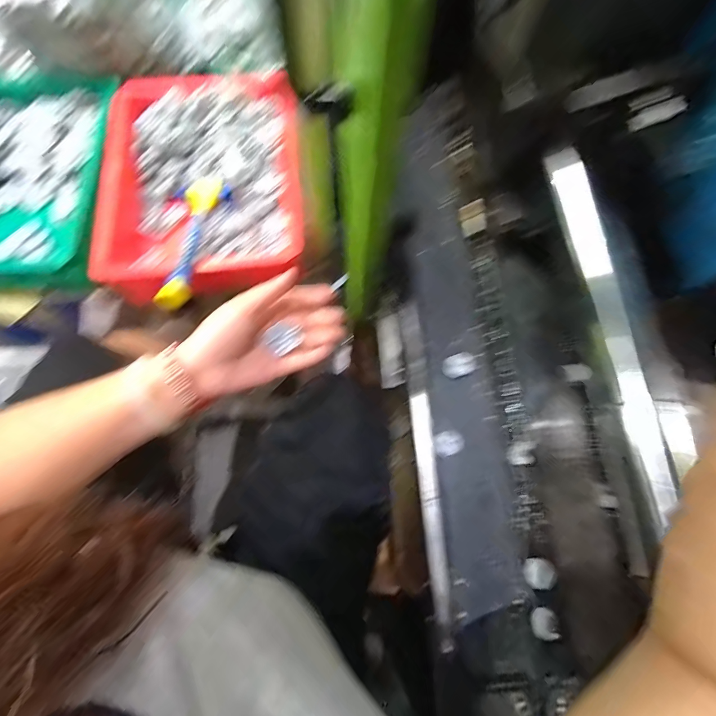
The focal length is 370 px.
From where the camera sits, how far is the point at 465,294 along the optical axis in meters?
0.55

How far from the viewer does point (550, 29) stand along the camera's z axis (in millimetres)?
393

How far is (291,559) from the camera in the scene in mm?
431

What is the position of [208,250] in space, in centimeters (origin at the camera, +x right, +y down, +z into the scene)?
(-22.6, -16.2, 55.1)

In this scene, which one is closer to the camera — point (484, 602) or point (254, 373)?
point (254, 373)

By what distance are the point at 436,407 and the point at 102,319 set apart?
782 millimetres

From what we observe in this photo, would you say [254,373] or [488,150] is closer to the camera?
[254,373]

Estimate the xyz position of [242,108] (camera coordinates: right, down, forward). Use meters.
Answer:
(-0.184, -0.396, 0.580)

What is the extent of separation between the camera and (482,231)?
21.98 inches

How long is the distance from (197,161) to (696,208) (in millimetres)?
674

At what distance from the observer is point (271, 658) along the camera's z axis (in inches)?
7.86

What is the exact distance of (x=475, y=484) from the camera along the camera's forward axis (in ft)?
1.53

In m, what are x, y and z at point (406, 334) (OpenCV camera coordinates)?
(0.058, -0.029, 0.442)

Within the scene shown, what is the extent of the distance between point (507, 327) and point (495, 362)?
57 mm

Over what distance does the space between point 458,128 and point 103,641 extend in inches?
29.92

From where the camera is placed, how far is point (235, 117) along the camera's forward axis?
58.6 centimetres

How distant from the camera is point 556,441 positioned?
466 mm

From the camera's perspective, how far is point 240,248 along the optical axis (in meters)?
0.55

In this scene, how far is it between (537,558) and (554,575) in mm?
23

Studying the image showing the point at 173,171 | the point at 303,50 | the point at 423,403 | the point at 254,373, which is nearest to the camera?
the point at 303,50

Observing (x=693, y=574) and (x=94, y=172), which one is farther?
(x=94, y=172)

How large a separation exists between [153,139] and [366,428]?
1.848 feet

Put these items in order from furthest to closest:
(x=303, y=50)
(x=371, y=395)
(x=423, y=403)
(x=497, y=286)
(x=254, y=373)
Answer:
(x=497, y=286), (x=371, y=395), (x=423, y=403), (x=254, y=373), (x=303, y=50)
